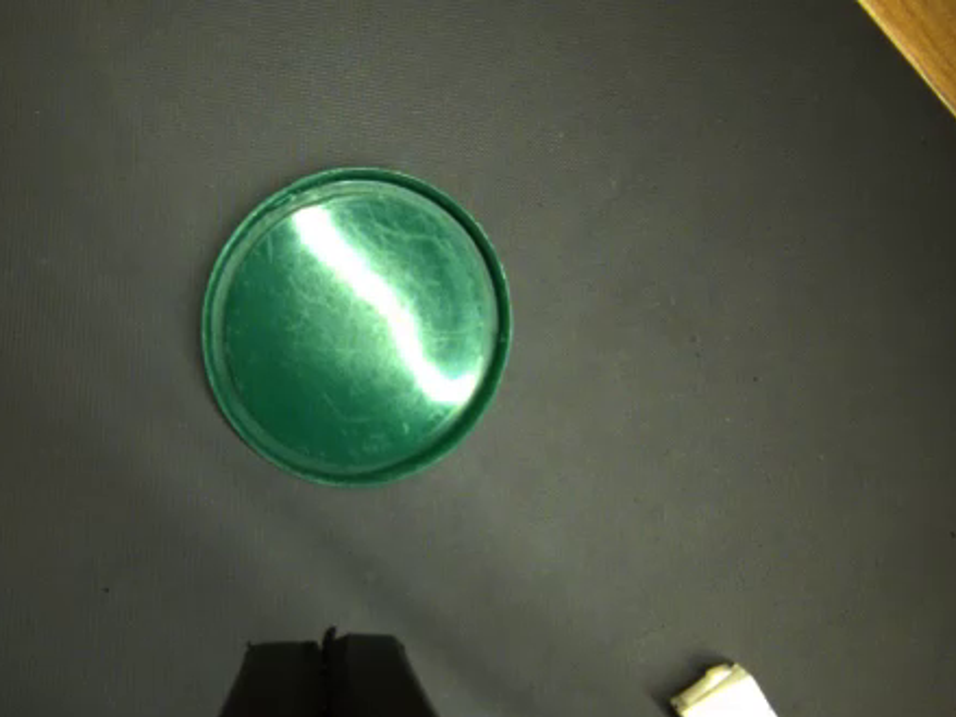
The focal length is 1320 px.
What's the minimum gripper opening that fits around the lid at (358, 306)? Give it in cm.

7.4cm.

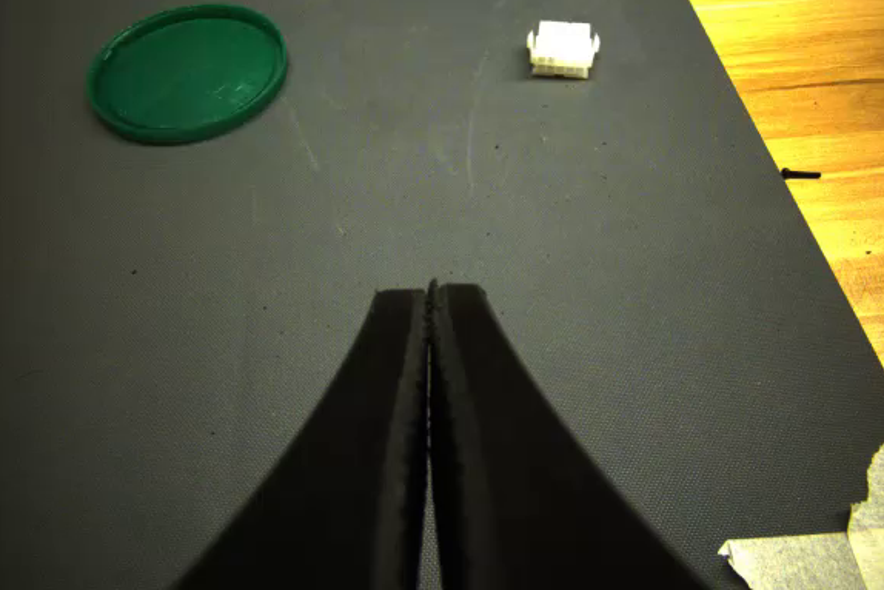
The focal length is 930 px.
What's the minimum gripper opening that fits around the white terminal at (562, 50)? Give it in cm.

2.7cm.

